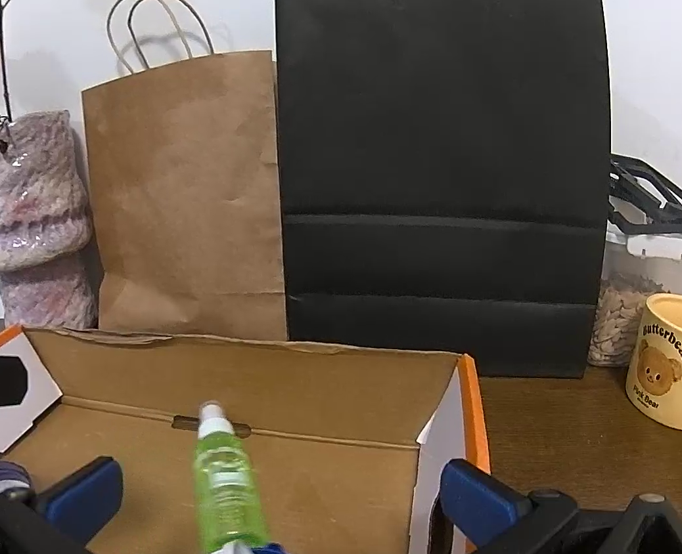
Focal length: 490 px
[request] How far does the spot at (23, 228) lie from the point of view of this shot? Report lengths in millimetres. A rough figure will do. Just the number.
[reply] 388
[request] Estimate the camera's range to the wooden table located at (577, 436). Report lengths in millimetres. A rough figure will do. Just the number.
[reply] 301
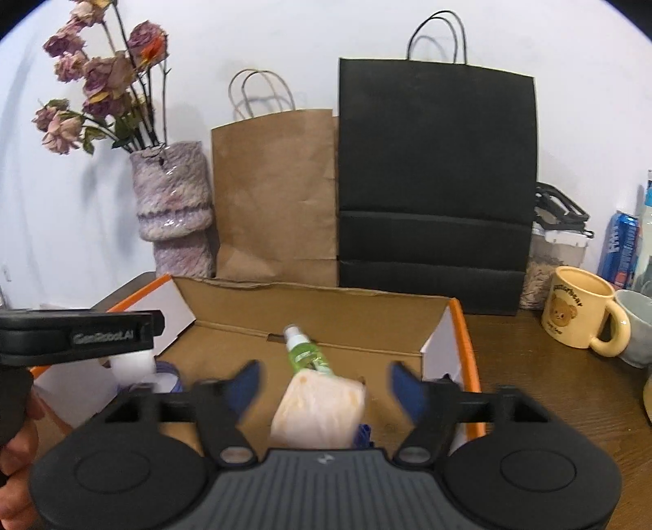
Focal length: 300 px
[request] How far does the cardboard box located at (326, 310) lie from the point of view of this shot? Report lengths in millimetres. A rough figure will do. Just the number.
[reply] 304
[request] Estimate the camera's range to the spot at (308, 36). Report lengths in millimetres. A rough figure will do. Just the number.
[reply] 348
